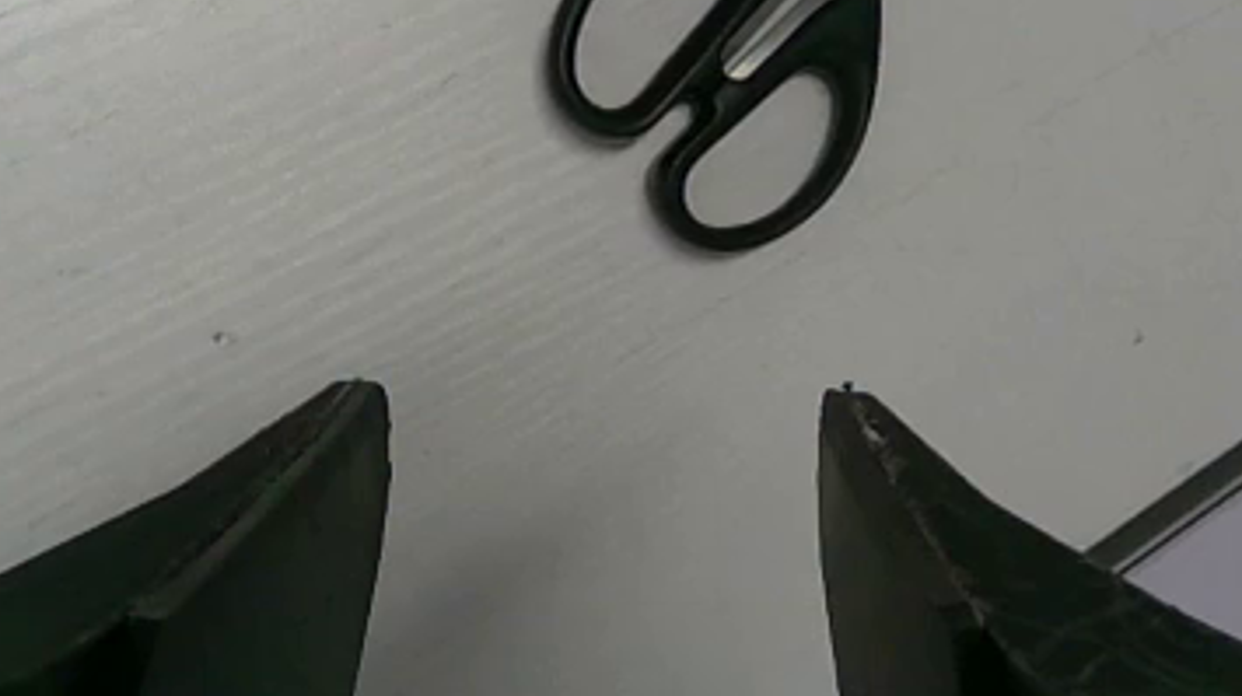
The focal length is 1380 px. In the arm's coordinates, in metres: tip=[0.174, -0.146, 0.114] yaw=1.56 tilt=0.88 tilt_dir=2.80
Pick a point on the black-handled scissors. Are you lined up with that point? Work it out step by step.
Black-handled scissors: pixel (799, 8)
Going straight down, the gripper lands at: (407, 321)
Offset right in the picture ~ 0.074 m
Offset up in the picture ~ 0.058 m
Picture right, in the arm's axes = (cos(yaw), sin(yaw)) = (cos(1.56), sin(1.56)) = (0.011, 1.000)
Picture up, in the arm's axes = (-sin(yaw), cos(yaw)) = (-1.000, 0.011)
Move = offset right * picture right + offset up * picture up = 0.074 * (0.011, 1.000) + 0.058 * (-1.000, 0.011) = (-0.057, 0.075) m
Goal = tip + move = (0.174, -0.146) + (-0.057, 0.075) = (0.117, -0.071) m
Distance to move = sqrt((-0.057)**2 + 0.075**2) = 0.094 m
Lined up (within 0.02 m)? 0.094 >= 0.02, so no
